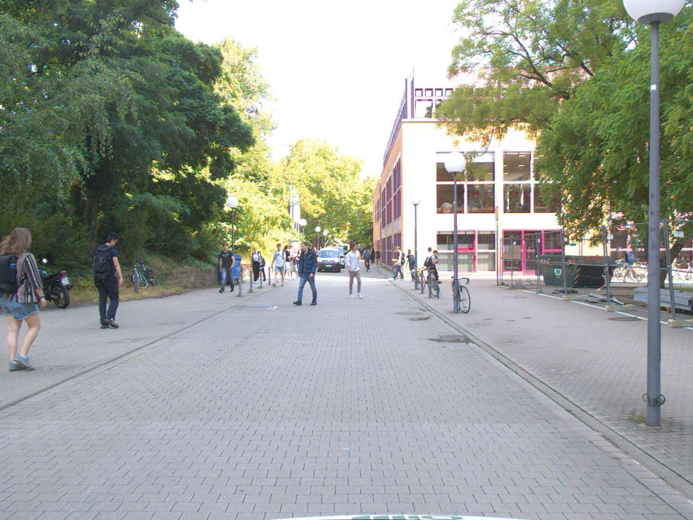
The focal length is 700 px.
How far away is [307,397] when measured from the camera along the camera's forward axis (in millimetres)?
7564

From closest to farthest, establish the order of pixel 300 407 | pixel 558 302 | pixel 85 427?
pixel 85 427
pixel 300 407
pixel 558 302

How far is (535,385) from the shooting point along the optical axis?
8.19 m

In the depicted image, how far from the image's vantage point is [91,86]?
55.6 ft

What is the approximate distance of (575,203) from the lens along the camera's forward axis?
66.3 ft

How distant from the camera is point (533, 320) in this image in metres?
15.2

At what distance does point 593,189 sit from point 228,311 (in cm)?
1089

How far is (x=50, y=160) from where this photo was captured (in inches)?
593

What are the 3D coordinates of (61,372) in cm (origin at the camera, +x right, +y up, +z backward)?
(-359, -135, -894)

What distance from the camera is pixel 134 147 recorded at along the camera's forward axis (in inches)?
879

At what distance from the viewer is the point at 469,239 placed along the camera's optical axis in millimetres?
52719

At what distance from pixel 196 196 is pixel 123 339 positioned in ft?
60.9

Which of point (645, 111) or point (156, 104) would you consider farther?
point (156, 104)

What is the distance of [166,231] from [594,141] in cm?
1771

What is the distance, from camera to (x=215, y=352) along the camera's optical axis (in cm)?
1101

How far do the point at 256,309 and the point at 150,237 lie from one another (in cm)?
931

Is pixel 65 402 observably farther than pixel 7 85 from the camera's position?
No

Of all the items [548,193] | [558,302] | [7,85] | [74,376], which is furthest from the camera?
[548,193]

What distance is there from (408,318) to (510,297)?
6296 mm

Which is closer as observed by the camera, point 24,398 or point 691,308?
point 24,398

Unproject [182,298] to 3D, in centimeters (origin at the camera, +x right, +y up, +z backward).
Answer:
(-538, -121, -2322)

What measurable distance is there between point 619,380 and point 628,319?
7.01 metres

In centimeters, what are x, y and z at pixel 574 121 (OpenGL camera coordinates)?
(623, 360, -1893)
